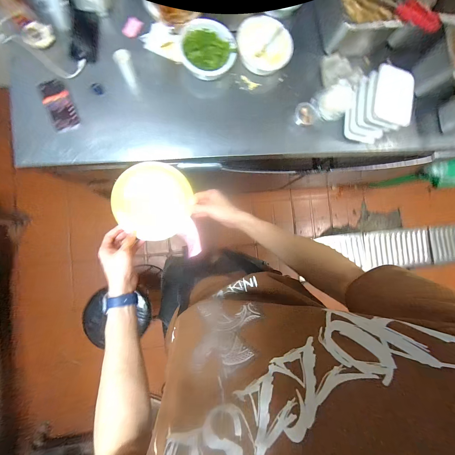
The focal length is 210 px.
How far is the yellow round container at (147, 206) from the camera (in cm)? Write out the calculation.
Edge pixels: (110, 201), (193, 201)
Actual size across the line of sight ≈ 18.9 cm
Apparent size = 193 − 110 = 83 px
Distance from the camera = focal length × actual size ÷ apparent size = 210 × 18.9 ÷ 83 = 47.8 cm
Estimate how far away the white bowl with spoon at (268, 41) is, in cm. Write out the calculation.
Edge pixels: (264, 15), (264, 75)
Actual size across the line of sight ≈ 19.9 cm
Apparent size = 75 − 15 = 60 px
Distance from the camera = focal length × actual size ÷ apparent size = 210 × 19.9 ÷ 60 = 69.7 cm
